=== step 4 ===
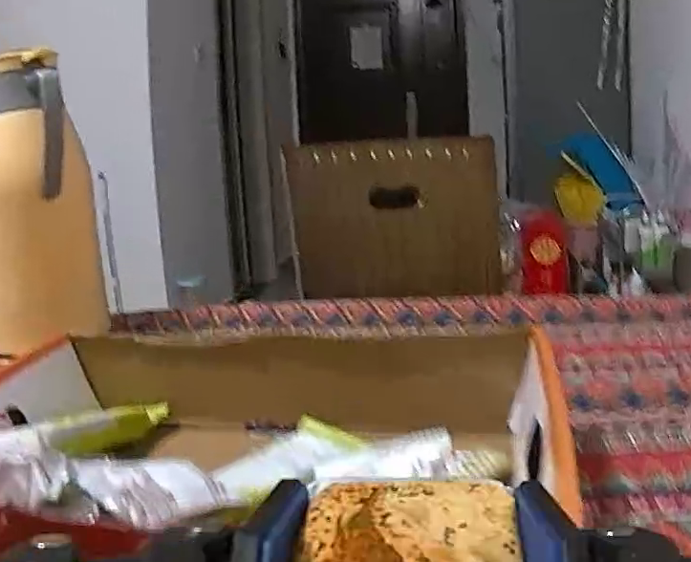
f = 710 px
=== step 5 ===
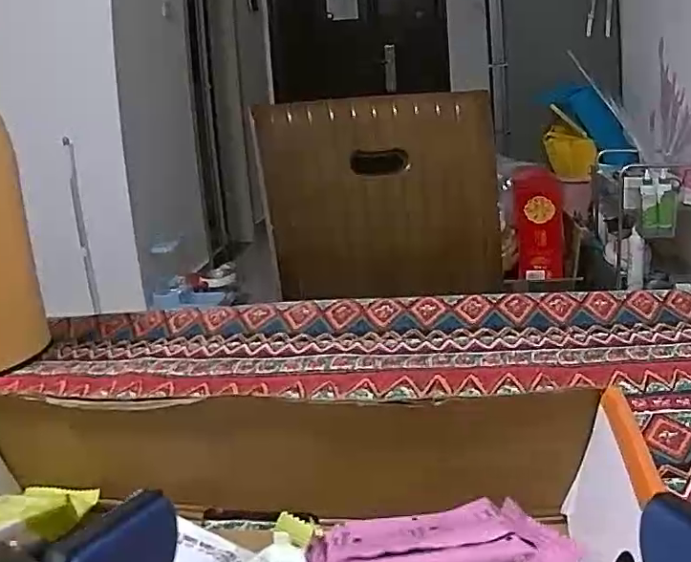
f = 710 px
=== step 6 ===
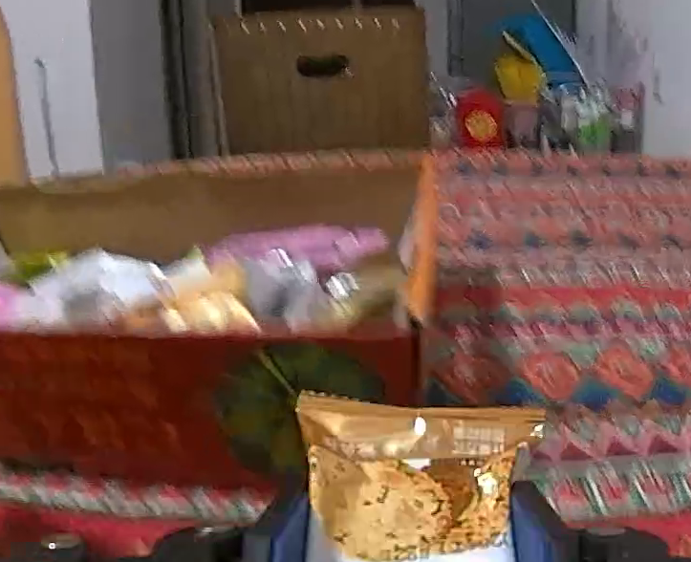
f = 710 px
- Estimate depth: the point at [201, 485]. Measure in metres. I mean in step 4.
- Approx. 0.311 metres
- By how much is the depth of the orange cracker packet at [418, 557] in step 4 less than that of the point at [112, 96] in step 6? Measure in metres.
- 2.775 metres
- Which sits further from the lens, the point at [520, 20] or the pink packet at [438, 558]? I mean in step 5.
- The point at [520, 20]
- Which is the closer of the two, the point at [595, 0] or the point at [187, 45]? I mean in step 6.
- The point at [595, 0]
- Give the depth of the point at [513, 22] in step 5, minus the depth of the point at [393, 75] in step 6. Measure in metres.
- 1.481 metres
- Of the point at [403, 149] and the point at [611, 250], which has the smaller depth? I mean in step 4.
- The point at [403, 149]
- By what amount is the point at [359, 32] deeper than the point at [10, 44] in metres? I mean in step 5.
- Approx. 1.942 metres
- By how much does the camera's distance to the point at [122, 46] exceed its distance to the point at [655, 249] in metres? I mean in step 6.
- Approx. 2.498 metres
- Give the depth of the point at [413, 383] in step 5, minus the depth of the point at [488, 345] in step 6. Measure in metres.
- 0.114 metres
